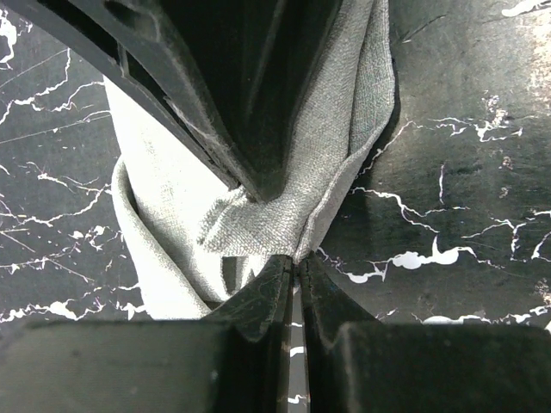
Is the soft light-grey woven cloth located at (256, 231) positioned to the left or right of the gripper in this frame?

left

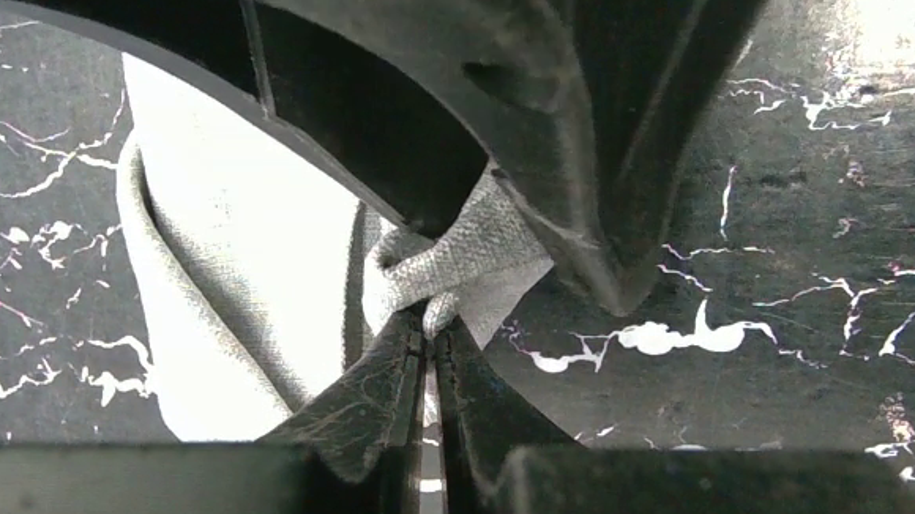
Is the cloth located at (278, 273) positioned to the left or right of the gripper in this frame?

left

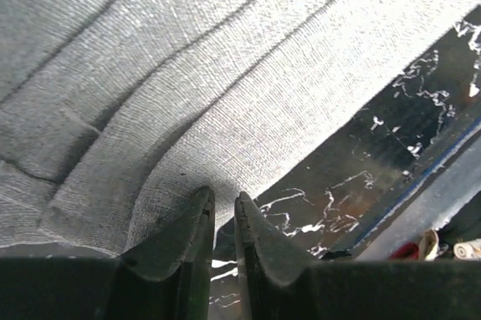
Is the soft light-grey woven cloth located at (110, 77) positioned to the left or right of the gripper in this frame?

left

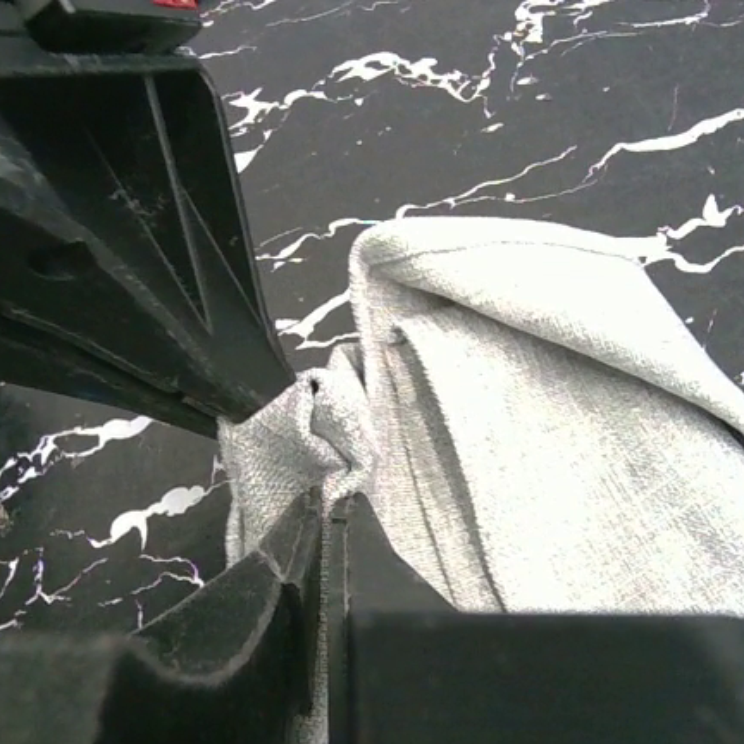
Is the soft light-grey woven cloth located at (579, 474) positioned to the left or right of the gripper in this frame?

right

